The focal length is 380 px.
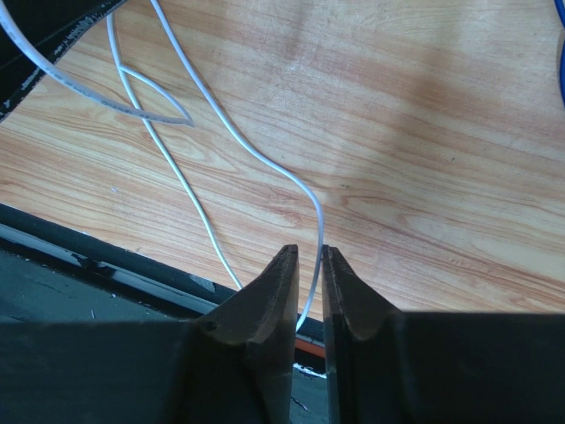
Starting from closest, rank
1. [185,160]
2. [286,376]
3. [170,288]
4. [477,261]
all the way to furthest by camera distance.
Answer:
[286,376] < [477,261] < [185,160] < [170,288]

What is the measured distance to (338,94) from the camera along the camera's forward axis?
0.449 feet

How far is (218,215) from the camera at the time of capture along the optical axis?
185mm

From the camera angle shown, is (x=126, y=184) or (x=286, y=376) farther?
(x=126, y=184)

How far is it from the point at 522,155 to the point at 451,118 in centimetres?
2.8

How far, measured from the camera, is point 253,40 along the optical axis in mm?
137

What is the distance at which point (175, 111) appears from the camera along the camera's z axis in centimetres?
16.4

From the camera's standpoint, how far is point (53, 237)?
24.5 cm

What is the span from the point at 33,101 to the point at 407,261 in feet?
0.619

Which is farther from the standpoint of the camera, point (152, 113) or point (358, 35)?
point (152, 113)

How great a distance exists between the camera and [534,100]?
0.116 m

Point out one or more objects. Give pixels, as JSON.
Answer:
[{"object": "white cable", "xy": [251, 151]}]

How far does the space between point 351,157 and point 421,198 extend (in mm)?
32

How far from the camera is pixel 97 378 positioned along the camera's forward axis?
3.3cm

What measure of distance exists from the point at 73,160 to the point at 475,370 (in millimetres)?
210

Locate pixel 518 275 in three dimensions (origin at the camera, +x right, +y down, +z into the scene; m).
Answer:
(0.097, 0.026, 0.148)

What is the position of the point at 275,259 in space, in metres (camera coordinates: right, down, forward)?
(-0.002, 0.016, 0.127)

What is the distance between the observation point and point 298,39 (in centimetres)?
13.2
